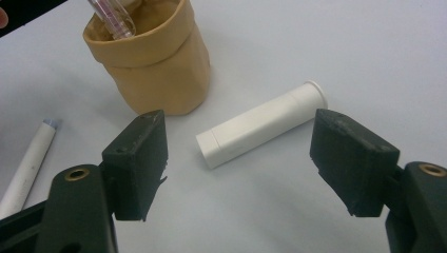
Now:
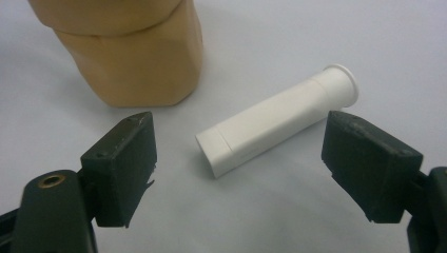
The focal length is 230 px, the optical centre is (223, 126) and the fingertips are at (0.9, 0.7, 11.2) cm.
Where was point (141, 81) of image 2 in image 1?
[160, 97]
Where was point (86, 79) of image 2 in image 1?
[124, 97]
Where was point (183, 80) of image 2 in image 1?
[192, 95]
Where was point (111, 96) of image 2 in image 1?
[139, 108]
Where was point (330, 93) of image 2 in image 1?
[301, 104]
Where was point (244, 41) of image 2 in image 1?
[246, 61]
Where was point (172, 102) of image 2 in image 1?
[184, 112]
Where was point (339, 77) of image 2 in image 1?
[310, 91]
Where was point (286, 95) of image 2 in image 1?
[266, 105]
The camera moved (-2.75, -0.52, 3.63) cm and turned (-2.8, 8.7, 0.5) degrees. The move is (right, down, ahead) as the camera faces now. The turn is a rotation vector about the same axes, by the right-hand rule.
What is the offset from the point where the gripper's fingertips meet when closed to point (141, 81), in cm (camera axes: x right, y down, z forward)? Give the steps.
Same point in image 1: (160, 97)
Lens distortion: small
Corrected for the turn = (160, 97) rotated by (2.8, -8.7, -0.5) degrees = (120, 84)
Parallax in x = 120 − 141 = -21 px
Pixels from centre = 120 − 223 = -103 px
Depth = (focal length × move right − pixels from centre × move ahead) / parallax = (230 × (-2.75) − (-103) × 3.63) / (-21) = (-632.5 − (-373.89)) / (-21) = -258.61 / (-21) = 12.3 cm
Right of the camera = (x − centre x) × depth / focal length = (141 − 223) × 12.3 / 230 = -4.4 cm
Down from the camera = (y − centre y) × depth / focal length = (81 − 126) × 12.3 / 230 = -2.4 cm
From the fingertips = (right, down, depth) − fingertips = (-4.4, -2.4, 12.3) − (0.9, 0.7, 11.2) = (-5.3, -3.1, 1.1) cm
Between the fingers? no
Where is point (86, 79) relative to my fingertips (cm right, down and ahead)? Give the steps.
Same point in image 1: (124, 97)
Lens distortion: small
Corrected for the turn = (124, 97) rotated by (2.8, -8.7, -0.5) degrees = (78, 84)
Parallax in x = 78 − 86 = -8 px, too small to triangulate
Depth ≈ 12.3 cm
Right of the camera = (x − centre x) × depth / focal length = (86 − 223) × 12.3 / 230 = -7.3 cm
Down from the camera = (y − centre y) × depth / focal length = (79 − 126) × 12.3 / 230 = -2.5 cm
From the fingertips = (right, down, depth) − fingertips = (-7.3, -2.5, 12.3) − (0.9, 0.7, 11.2) = (-8.2, -3.2, 1.1) cm
Between the fingers? no
